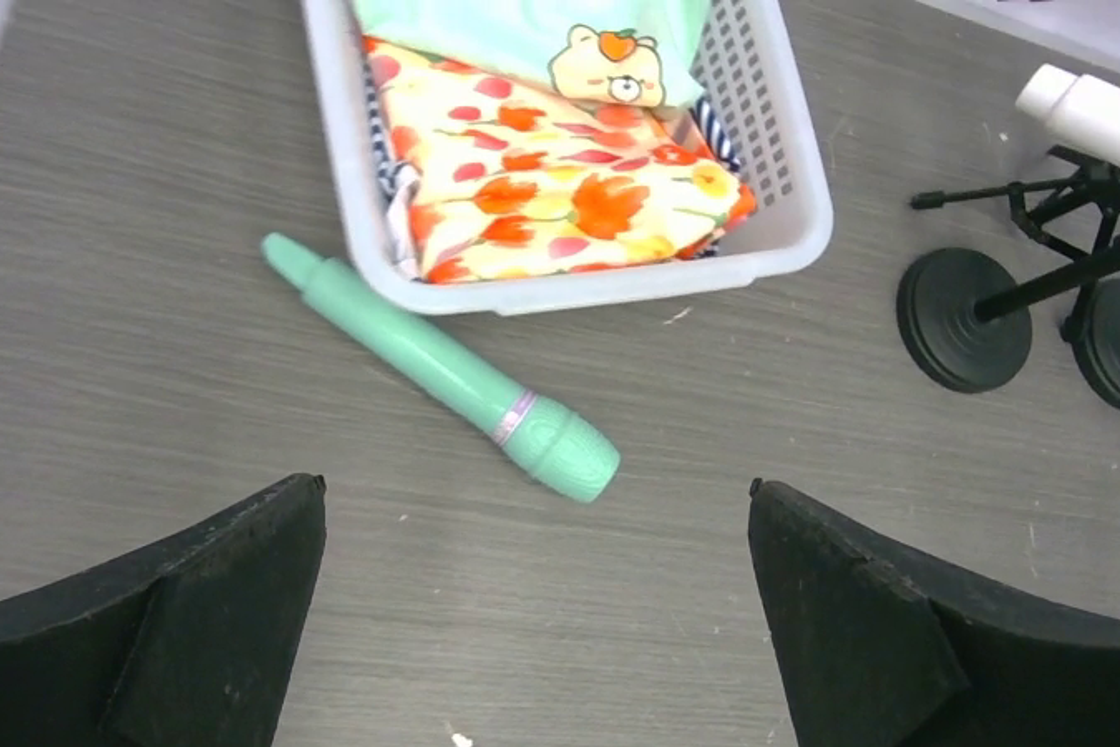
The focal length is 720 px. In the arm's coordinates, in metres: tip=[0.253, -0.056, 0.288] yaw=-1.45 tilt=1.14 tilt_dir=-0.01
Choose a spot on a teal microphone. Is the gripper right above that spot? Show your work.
Teal microphone: at (550, 440)
Spot straight below the gripper: (411, 549)
Error right in the image ≈ 0.070 m
Error up in the image ≈ 0.058 m
Image right, in the arm's axes = (cos(yaw), sin(yaw)) = (cos(-1.45), sin(-1.45)) = (0.121, -0.993)
Image up, in the arm's axes = (-sin(yaw), cos(yaw)) = (0.993, 0.121)
Move = error right × image right + error up × image up = 0.070 × (0.121, -0.993) + 0.058 × (0.993, 0.121) = (0.066, -0.062) m
Target = tip + move = (0.253, -0.056) + (0.066, -0.062) = (0.319, -0.118) m
Distance to move = √(0.066² + (-0.062)²) = 0.091 m
Lined up (within 0.02 m)? 0.091 ≥ 0.02, so no
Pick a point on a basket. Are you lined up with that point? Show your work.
Basket: at (745, 70)
Spot straight below the gripper: (411, 549)
Error right in the image ≈ 0.178 m
Error up in the image ≈ 0.281 m
Image right, in the arm's axes = (cos(yaw), sin(yaw)) = (cos(-1.45), sin(-1.45)) = (0.121, -0.993)
Image up, in the arm's axes = (-sin(yaw), cos(yaw)) = (0.993, 0.121)
Move = error right × image right + error up × image up = 0.178 × (0.121, -0.993) + 0.281 × (0.993, 0.121) = (0.301, -0.143) m
Target = tip + move = (0.253, -0.056) + (0.301, -0.143) = (0.554, -0.199) m
Distance to move = √(0.301² + (-0.143)²) = 0.333 m
Lined up (within 0.02 m)? 0.333 ≥ 0.02, so no
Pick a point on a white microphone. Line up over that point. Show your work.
White microphone: at (1102, 120)
Spot straight below the gripper: (411, 549)
Error right in the image ≈ 0.333 m
Error up in the image ≈ 0.215 m
Image right, in the arm's axes = (cos(yaw), sin(yaw)) = (cos(-1.45), sin(-1.45)) = (0.121, -0.993)
Image up, in the arm's axes = (-sin(yaw), cos(yaw)) = (0.993, 0.121)
Move = error right × image right + error up × image up = 0.333 × (0.121, -0.993) + 0.215 × (0.993, 0.121) = (0.254, -0.305) m
Target = tip + move = (0.253, -0.056) + (0.254, -0.305) = (0.507, -0.361) m
Distance to move = √(0.254² + (-0.305)²) = 0.397 m
Lined up already (within 0.02 m)? 0.397 ≥ 0.02, so no
